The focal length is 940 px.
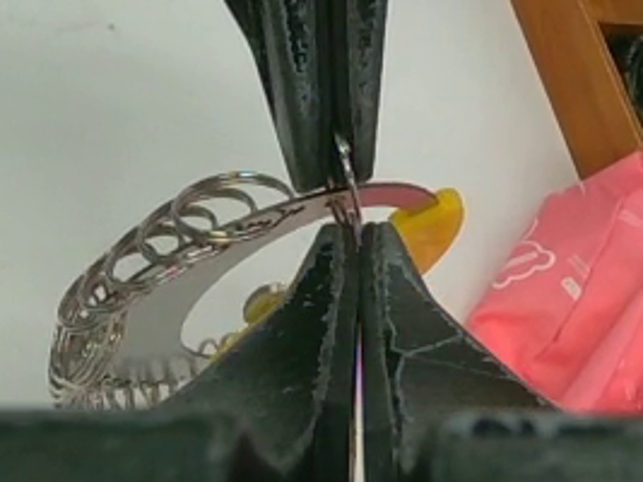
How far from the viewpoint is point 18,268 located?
1.189ft

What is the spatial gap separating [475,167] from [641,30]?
144mm

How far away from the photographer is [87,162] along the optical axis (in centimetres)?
39.1

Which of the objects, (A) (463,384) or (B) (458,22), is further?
(B) (458,22)

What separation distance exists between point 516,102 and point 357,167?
15.51 inches

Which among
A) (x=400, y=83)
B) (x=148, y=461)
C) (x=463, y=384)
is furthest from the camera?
(x=400, y=83)

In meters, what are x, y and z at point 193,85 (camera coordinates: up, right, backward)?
(0.072, -0.058, -0.430)

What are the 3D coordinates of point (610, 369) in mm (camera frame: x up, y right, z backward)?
(-52, 119, -389)

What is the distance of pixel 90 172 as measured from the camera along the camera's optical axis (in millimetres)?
390

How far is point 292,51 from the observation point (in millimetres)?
140

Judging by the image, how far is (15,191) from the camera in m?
0.372

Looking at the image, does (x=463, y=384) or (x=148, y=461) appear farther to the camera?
(x=463, y=384)

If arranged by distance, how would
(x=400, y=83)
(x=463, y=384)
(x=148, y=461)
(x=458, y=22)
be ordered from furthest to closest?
(x=458, y=22) > (x=400, y=83) > (x=463, y=384) > (x=148, y=461)

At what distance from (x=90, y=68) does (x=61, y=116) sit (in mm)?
29

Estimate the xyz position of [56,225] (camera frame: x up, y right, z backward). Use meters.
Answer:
(0.007, -0.103, -0.375)

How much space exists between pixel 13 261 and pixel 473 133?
0.826 ft

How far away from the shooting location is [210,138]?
423 millimetres

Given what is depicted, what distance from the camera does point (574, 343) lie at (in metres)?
0.416

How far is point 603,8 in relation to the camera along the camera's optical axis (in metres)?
0.596

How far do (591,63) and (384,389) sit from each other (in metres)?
0.467

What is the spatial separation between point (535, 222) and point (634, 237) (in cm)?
6.1

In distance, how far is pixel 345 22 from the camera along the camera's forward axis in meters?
0.138

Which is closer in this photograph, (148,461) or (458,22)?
(148,461)
